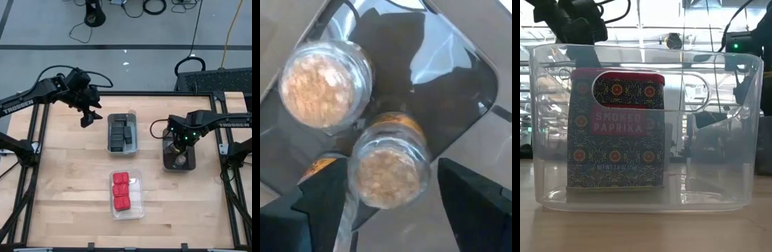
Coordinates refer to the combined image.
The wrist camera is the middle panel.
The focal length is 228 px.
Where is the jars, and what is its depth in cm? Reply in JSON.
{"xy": [327, 83], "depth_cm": 9.0}
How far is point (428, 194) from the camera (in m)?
0.17
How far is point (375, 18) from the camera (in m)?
0.14
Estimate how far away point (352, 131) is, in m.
0.16
